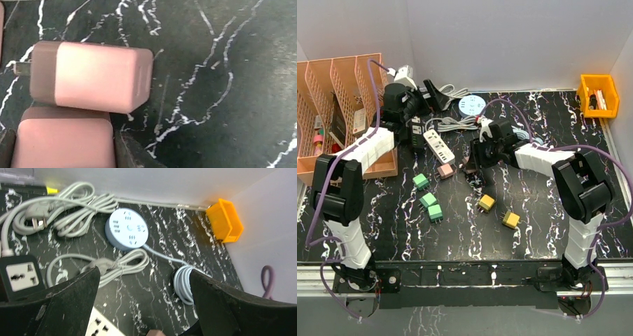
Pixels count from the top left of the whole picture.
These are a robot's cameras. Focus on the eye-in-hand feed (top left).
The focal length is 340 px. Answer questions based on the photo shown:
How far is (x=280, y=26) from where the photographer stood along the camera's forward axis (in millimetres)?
157

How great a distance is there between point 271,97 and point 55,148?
3.76 inches

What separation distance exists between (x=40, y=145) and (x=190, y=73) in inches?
3.08

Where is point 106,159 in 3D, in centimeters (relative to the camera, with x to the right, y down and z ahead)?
(-1.5, 2.8, 12.3)

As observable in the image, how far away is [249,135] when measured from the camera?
163 millimetres

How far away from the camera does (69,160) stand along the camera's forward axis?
0.120m

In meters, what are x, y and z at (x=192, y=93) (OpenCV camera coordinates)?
(0.020, 0.005, 0.167)

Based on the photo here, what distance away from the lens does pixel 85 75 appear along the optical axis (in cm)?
13.4

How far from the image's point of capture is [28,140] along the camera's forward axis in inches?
4.94

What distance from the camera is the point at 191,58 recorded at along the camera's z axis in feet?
0.543

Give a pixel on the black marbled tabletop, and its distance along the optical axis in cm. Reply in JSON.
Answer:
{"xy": [262, 23], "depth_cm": 15.8}

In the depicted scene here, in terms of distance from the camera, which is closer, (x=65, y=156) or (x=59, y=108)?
(x=65, y=156)

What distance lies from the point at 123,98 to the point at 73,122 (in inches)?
0.89

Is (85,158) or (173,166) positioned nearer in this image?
(85,158)

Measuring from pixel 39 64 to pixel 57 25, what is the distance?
48 millimetres

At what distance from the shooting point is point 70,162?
0.119 meters

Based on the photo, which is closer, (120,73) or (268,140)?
(120,73)

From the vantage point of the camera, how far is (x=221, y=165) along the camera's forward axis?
0.547 ft
